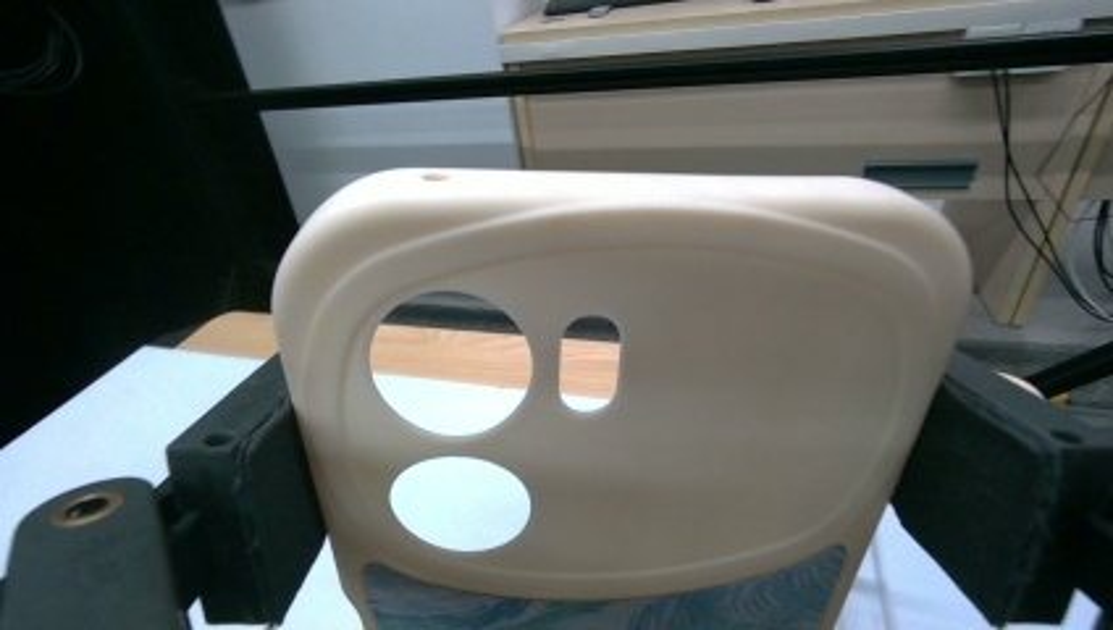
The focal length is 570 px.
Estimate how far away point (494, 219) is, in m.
0.06
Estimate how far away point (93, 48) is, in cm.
122.2
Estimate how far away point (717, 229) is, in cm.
6.1
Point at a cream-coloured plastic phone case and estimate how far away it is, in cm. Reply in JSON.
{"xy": [778, 284], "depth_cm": 6.4}
